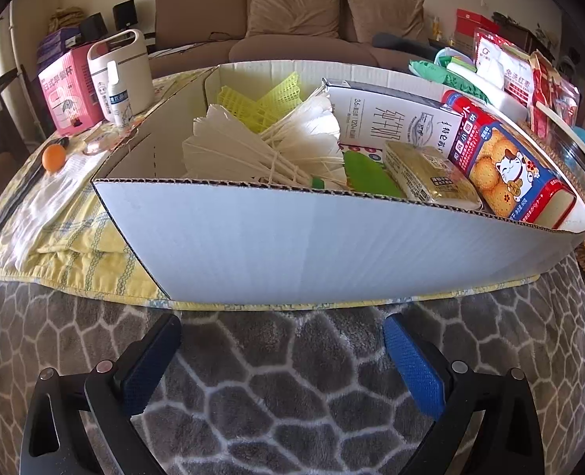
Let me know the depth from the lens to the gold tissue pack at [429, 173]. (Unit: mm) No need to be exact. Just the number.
134
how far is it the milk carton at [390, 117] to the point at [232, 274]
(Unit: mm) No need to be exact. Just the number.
183
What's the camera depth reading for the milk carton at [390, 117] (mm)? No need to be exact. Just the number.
178
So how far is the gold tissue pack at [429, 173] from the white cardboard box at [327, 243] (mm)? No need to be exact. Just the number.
114
